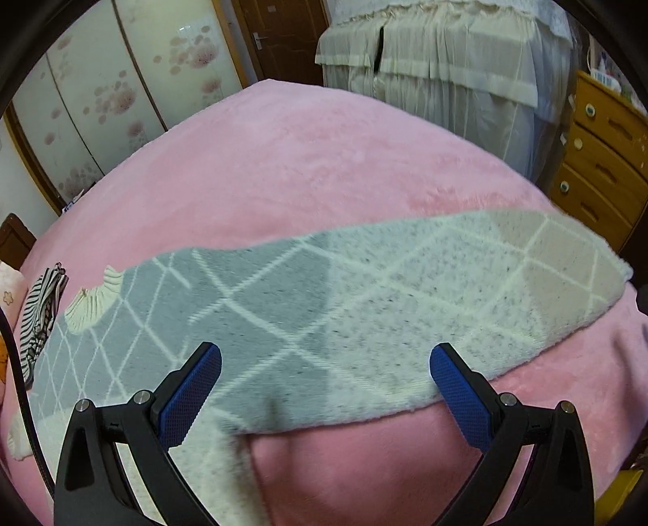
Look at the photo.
- Can you tell how far the pink blanket near (284, 162) is from the camera? (in cm) Return JSON.
- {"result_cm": 31.6}
- Need the closer of pixel (247, 411) and the small knit sweater near (324, 308) to the camera. Return JSON.
- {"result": "pixel (247, 411)"}
- Given 20 centimetres, is pixel (218, 139) nearer the camera than that? Return JSON.
- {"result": false}
